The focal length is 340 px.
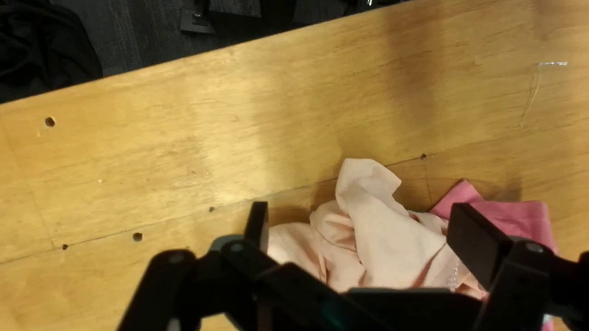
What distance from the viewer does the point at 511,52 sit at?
315mm

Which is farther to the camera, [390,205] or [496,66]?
[496,66]

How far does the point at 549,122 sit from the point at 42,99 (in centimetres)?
47.8

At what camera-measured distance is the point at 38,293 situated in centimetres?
34.0

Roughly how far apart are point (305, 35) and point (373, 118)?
0.10 meters

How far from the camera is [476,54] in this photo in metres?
0.31

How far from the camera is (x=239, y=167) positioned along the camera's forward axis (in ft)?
1.07

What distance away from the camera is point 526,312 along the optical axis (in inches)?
3.08

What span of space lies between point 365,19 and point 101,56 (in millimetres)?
1165

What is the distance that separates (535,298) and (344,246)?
0.18 m

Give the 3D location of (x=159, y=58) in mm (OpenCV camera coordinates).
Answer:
(-472, -380, 1175)

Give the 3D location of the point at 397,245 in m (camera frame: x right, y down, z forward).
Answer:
(0.077, 0.059, 0.255)

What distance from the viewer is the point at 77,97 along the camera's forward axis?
0.31 m

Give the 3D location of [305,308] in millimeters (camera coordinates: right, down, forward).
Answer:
(2, 34, 81)

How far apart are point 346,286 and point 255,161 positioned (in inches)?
5.51

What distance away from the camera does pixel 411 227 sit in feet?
0.85

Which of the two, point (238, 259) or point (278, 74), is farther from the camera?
point (278, 74)

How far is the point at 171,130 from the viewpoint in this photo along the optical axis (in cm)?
31.7

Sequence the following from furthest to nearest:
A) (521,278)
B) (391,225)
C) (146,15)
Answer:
1. (146,15)
2. (391,225)
3. (521,278)

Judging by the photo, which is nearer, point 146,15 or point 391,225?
point 391,225

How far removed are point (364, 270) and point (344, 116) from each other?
14.1cm

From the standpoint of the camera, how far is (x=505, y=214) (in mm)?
308

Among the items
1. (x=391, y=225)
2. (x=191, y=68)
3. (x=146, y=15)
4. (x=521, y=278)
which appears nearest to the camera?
(x=521, y=278)
